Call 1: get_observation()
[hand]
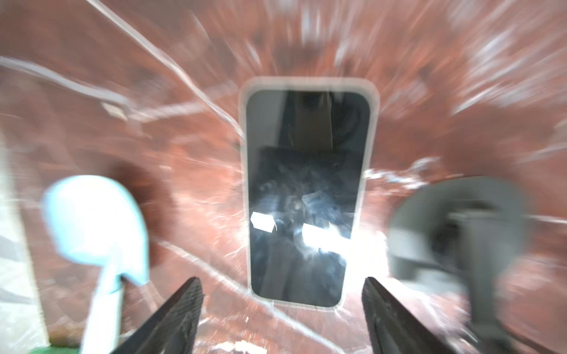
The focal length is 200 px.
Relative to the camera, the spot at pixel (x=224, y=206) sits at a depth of 15 centimetres.
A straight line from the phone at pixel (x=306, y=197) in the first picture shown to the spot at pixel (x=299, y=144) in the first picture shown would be 3 centimetres long.
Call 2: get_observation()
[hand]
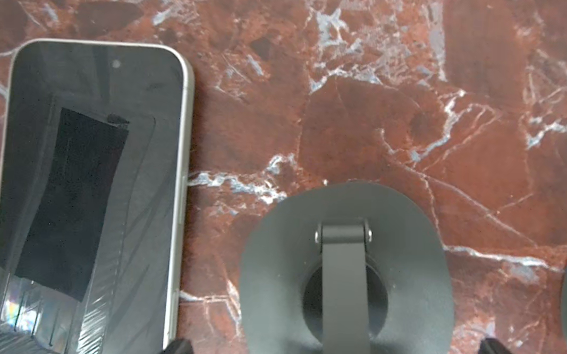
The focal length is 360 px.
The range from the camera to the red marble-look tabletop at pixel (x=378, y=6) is 14 centimetres.
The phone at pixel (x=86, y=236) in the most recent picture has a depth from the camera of 15 centimetres.
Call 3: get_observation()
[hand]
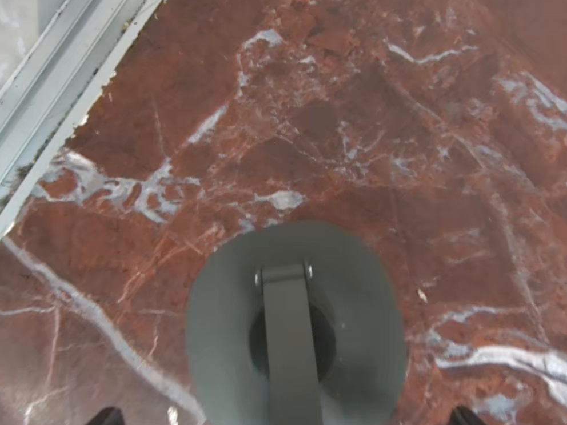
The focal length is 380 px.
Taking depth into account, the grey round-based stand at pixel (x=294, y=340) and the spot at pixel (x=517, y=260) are 9 centimetres apart.
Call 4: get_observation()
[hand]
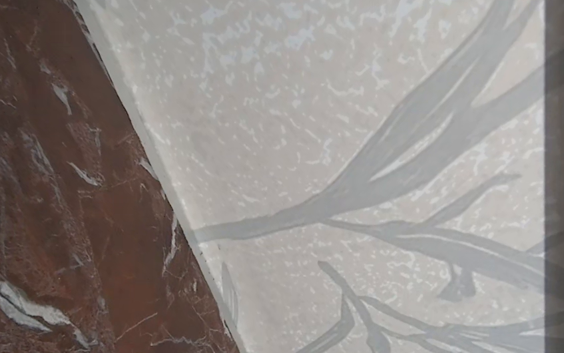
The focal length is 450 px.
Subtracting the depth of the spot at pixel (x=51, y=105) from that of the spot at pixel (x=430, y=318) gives 17 centimetres.
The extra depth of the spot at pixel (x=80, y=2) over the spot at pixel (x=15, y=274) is 11 centimetres.
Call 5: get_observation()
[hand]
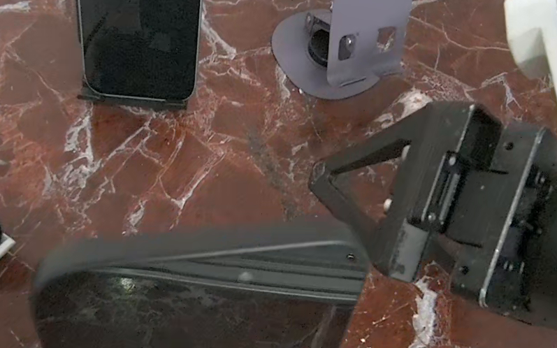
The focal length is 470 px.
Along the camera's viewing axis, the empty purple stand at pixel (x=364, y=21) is 33 centimetres out.
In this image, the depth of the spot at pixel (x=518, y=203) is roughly 18 centimetres.
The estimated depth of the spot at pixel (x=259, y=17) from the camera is 40 centimetres.
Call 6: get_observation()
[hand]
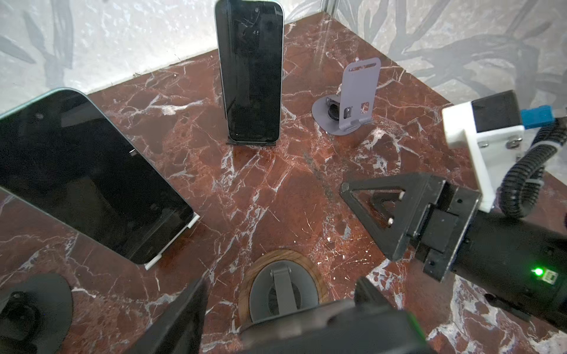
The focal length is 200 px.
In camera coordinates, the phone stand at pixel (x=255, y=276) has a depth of 22 centimetres.
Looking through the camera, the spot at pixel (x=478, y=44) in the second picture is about 13 centimetres away.
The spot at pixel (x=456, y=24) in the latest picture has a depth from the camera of 36 centimetres.
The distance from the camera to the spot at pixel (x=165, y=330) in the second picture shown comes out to 15 centimetres.
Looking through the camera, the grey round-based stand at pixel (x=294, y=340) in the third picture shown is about 13 centimetres away.
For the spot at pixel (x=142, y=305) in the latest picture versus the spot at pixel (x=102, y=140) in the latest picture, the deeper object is the spot at pixel (x=142, y=305) in the latest picture.
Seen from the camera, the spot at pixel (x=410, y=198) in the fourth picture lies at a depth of 45 centimetres.
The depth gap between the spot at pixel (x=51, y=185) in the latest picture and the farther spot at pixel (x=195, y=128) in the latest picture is 17 centimetres.
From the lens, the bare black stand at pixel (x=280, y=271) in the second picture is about 14 centimetres away.
